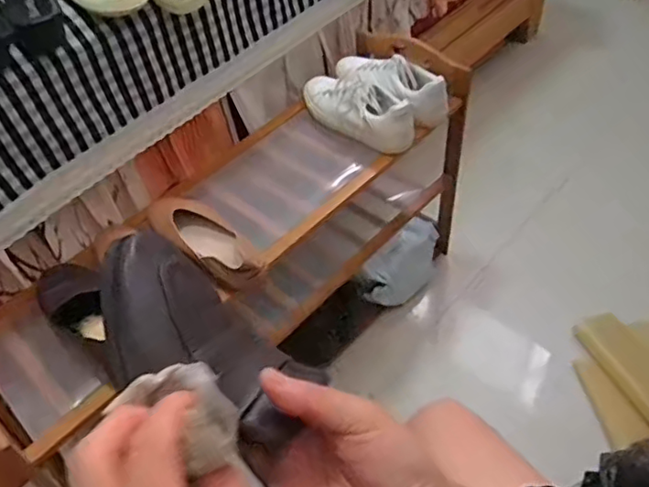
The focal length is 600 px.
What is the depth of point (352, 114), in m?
0.988
